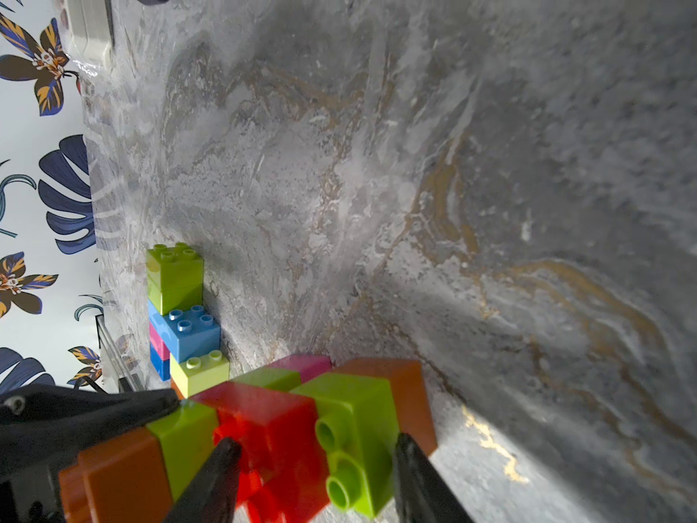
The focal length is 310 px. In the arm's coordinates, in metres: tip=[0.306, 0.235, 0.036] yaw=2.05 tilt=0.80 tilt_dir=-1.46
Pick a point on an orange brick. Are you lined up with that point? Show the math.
Orange brick: pixel (402, 371)
Going straight down, the gripper lands at: (321, 454)
Gap right in the picture ~ 0.012 m
Gap up in the picture ~ 0.022 m
Picture right, in the arm's axes = (cos(yaw), sin(yaw)) = (cos(2.05), sin(2.05)) = (-0.461, 0.887)
Picture up, in the arm's axes = (-sin(yaw), cos(yaw)) = (-0.887, -0.461)
Move = gap right * picture right + gap up * picture up = 0.012 * (-0.461, 0.887) + 0.022 * (-0.887, -0.461) = (-0.025, 0.001) m
Target = tip + move = (0.306, 0.235) + (-0.025, 0.001) = (0.281, 0.236) m
Length of the move = sqrt((-0.025)**2 + 0.001**2) = 0.025 m
Lined up (within 0.02 m)? 0.025 >= 0.02, so no
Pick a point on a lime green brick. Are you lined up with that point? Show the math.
Lime green brick: pixel (355, 403)
Going straight down, the gripper lands at: (321, 454)
Gap right in the picture ~ 0.012 m
Gap up in the picture ~ 0.022 m
Picture right, in the arm's axes = (cos(yaw), sin(yaw)) = (cos(2.05), sin(2.05)) = (-0.461, 0.887)
Picture up, in the arm's axes = (-sin(yaw), cos(yaw)) = (-0.887, -0.461)
Move = gap right * picture right + gap up * picture up = 0.012 * (-0.461, 0.887) + 0.022 * (-0.887, -0.461) = (-0.025, 0.001) m
Target = tip + move = (0.306, 0.235) + (-0.025, 0.001) = (0.281, 0.236) m
Length of the move = sqrt((-0.025)**2 + 0.001**2) = 0.025 m
Lined up (within 0.02 m)? 0.025 >= 0.02, so no
